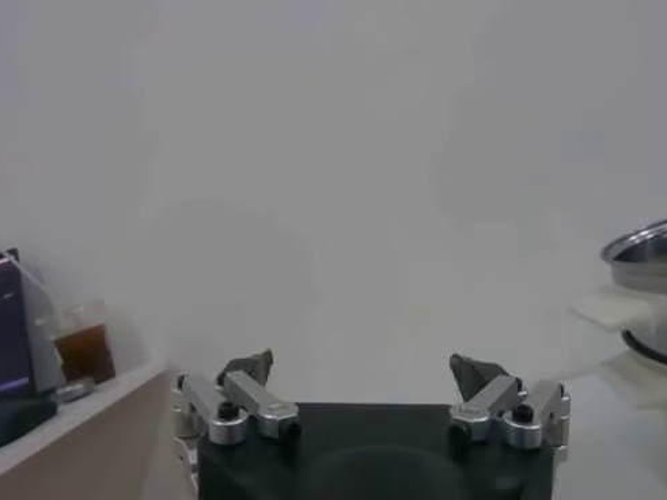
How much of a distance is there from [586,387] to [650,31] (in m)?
0.50

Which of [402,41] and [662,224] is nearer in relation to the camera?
[662,224]

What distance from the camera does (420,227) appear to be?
0.67m

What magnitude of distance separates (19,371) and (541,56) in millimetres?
948

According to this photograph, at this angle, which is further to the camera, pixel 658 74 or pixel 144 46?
pixel 144 46

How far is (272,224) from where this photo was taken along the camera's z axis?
697 mm

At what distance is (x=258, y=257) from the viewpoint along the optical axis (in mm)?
704

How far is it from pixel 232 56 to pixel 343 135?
209 mm

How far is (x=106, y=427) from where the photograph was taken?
74.4cm

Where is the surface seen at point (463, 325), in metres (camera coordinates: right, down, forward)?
(0.196, 0.113, 0.665)

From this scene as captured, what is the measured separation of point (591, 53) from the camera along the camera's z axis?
0.62 m

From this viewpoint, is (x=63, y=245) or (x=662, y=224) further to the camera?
(x=63, y=245)

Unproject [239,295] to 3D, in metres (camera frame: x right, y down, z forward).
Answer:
(-0.148, 0.072, 0.713)

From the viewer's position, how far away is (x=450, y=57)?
0.65 metres

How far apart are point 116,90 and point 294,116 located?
0.964 feet

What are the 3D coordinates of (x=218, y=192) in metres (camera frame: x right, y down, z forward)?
(-0.180, -0.090, 0.707)

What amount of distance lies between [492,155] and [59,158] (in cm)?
68.9

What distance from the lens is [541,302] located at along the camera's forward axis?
64.8 centimetres

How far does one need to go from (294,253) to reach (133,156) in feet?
0.99

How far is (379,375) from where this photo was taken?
0.69 meters

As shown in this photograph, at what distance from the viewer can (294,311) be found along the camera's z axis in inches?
27.60

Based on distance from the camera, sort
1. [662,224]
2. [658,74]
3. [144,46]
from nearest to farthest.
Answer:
1. [662,224]
2. [658,74]
3. [144,46]

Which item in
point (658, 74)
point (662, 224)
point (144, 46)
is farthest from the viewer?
point (144, 46)
